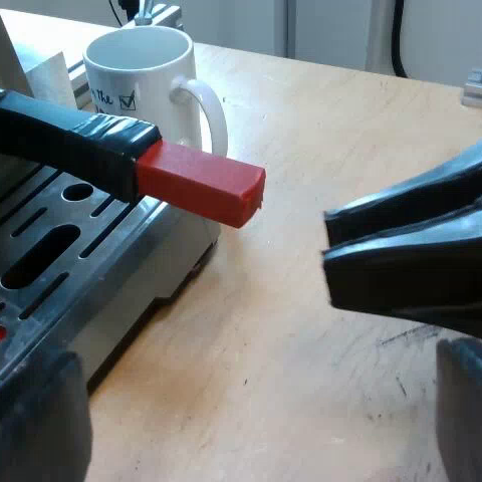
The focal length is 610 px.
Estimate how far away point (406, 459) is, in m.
0.302
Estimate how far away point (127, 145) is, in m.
0.228
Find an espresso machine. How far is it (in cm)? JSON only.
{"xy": [41, 266], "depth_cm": 34.1}
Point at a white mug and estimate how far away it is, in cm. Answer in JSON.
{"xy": [129, 84], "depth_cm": 42.7}
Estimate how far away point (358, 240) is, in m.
0.203
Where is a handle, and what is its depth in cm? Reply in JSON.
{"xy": [196, 87], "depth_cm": 42.9}
